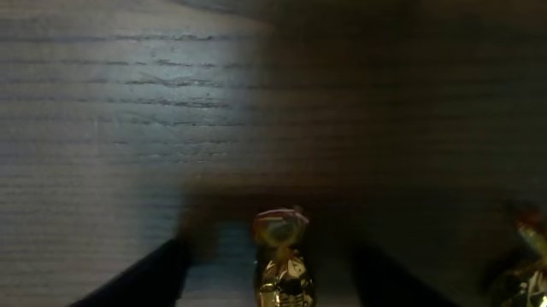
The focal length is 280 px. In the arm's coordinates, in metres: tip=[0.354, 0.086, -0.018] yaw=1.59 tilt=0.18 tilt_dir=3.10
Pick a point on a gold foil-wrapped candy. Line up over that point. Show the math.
Gold foil-wrapped candy: at (282, 264)
Spot straight below the gripper: (272, 241)
Offset right in the image: about 0.002 m
Offset up in the image: about 0.002 m
Image right, in the arm's axes = (cos(yaw), sin(yaw)) = (cos(1.59), sin(1.59)) = (-0.019, 1.000)
Image up, in the arm's axes = (-sin(yaw), cos(yaw)) = (-1.000, -0.019)
Move = offset right * image right + offset up * image up = 0.002 * (-0.019, 1.000) + 0.002 * (-1.000, -0.019) = (-0.002, 0.002) m
Goal = tip + move = (0.354, 0.086) + (-0.002, 0.002) = (0.352, 0.088) m
Length of the move = sqrt((-0.002)^2 + 0.002^2) = 0.003 m
Already lined up (within 0.02 m)? 0.003 < 0.02, so yes
